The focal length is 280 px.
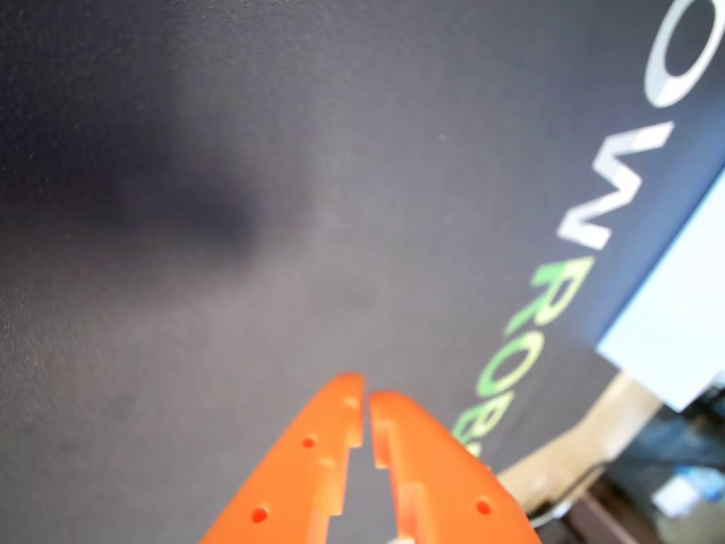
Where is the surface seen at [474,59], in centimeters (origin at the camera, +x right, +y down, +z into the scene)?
(6.7, -11.9, 15.5)

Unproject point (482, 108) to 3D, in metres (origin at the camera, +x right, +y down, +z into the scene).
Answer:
(0.079, -0.101, 0.172)

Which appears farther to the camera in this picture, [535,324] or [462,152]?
[535,324]

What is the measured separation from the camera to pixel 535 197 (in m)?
0.24

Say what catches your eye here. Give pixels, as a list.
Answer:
- bin (680,330)

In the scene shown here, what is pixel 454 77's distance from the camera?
15.5 centimetres

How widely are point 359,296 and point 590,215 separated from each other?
26.8cm

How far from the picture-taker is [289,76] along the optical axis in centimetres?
12.1

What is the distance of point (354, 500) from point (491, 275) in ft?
1.14

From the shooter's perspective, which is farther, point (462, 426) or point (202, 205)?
point (462, 426)

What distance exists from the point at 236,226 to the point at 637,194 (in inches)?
16.42

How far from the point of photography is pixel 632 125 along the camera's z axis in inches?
9.80

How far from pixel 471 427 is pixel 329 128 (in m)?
0.46

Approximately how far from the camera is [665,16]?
0.673ft

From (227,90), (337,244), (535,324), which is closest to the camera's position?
(227,90)

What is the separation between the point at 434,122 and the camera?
16.3 centimetres

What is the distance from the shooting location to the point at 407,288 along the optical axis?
0.22 metres

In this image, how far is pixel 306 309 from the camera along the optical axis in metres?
0.18
